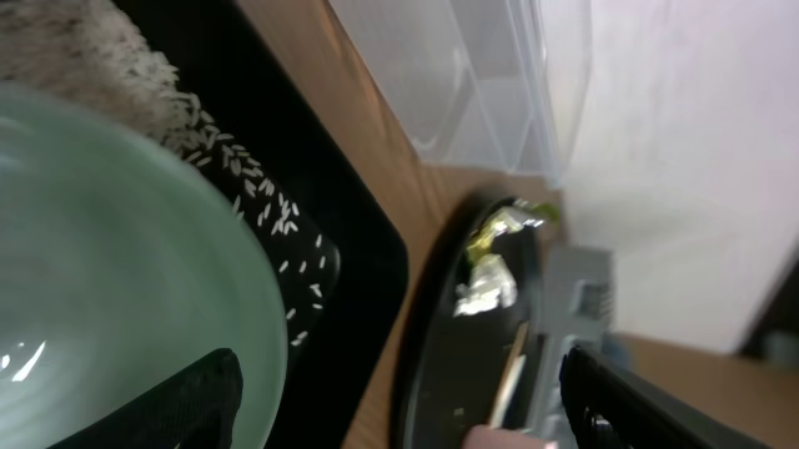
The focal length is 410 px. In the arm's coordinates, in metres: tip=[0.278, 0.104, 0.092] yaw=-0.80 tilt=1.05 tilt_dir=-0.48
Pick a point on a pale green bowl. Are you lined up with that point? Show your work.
Pale green bowl: pixel (140, 286)
Spot straight below the gripper: (172, 292)
Gap right in the picture ≈ -0.009 m
Gap up in the picture ≈ 0.005 m
Picture right, in the arm's axes = (cos(yaw), sin(yaw)) = (cos(-0.80), sin(-0.80)) = (0.697, -0.717)
Picture up, in the arm's axes = (-sin(yaw), cos(yaw)) = (0.717, 0.697)
Move = gap right * picture right + gap up * picture up = -0.009 * (0.697, -0.717) + 0.005 * (0.717, 0.697) = (-0.003, 0.010) m
Goal = tip + move = (0.278, 0.104) + (-0.003, 0.010) = (0.275, 0.114) m
Length of the move = sqrt((-0.003)^2 + 0.010^2) = 0.010 m
Lined up (within 0.02 m)? 0.010 < 0.02, so yes
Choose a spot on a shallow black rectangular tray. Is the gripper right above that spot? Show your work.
Shallow black rectangular tray: pixel (197, 30)
Spot straight below the gripper: (172, 292)
Gap right in the picture ≈ 0.008 m
Gap up in the picture ≈ 0.087 m
Picture right, in the arm's axes = (cos(yaw), sin(yaw)) = (cos(-0.80), sin(-0.80)) = (0.697, -0.717)
Picture up, in the arm's axes = (-sin(yaw), cos(yaw)) = (0.717, 0.697)
Move = gap right * picture right + gap up * picture up = 0.008 * (0.697, -0.717) + 0.087 * (0.717, 0.697) = (0.068, 0.055) m
Goal = tip + move = (0.278, 0.104) + (0.068, 0.055) = (0.346, 0.159) m
Length of the move = sqrt(0.068^2 + 0.055^2) = 0.087 m
Lined up (within 0.02 m)? 0.087 >= 0.02, so no
